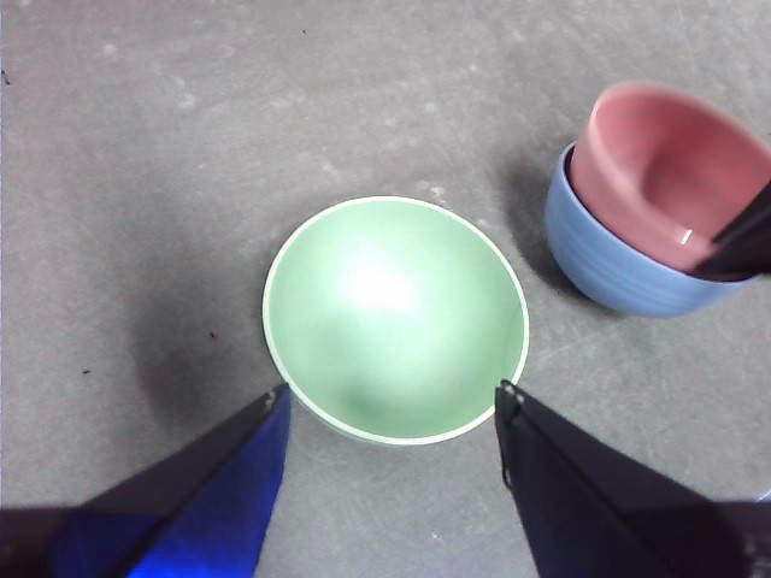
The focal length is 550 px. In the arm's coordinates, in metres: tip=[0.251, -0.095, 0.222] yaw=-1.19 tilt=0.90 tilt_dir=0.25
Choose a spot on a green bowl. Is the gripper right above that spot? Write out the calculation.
Green bowl: pixel (394, 312)
Going straight down, the gripper lands at: (337, 524)
Offset right in the picture ≈ 0.033 m
Offset up in the picture ≈ 0.133 m
Picture right, in the arm's axes = (cos(yaw), sin(yaw)) = (cos(-1.19), sin(-1.19)) = (0.372, -0.928)
Picture up, in the arm's axes = (-sin(yaw), cos(yaw)) = (0.928, 0.372)
Move = offset right × picture right + offset up × picture up = 0.033 × (0.372, -0.928) + 0.133 × (0.928, 0.372) = (0.136, 0.019) m
Goal = tip + move = (0.251, -0.095) + (0.136, 0.019) = (0.387, -0.076) m
Distance to move = √(0.136² + 0.019²) = 0.137 m
Lined up (within 0.02 m)? 0.137 ≥ 0.02, so no
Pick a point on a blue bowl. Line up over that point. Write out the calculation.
Blue bowl: pixel (611, 271)
Going straight down, the gripper lands at: (337, 524)
Offset right in the picture ≈ 0.153 m
Offset up in the picture ≈ 0.132 m
Picture right, in the arm's axes = (cos(yaw), sin(yaw)) = (cos(-1.19), sin(-1.19)) = (0.372, -0.928)
Picture up, in the arm's axes = (-sin(yaw), cos(yaw)) = (0.928, 0.372)
Move = offset right × picture right + offset up × picture up = 0.153 × (0.372, -0.928) + 0.132 × (0.928, 0.372) = (0.179, -0.093) m
Goal = tip + move = (0.251, -0.095) + (0.179, -0.093) = (0.430, -0.188) m
Distance to move = √(0.179² + (-0.093)²) = 0.202 m
Lined up to begin with (within 0.02 m)? 0.202 ≥ 0.02, so no
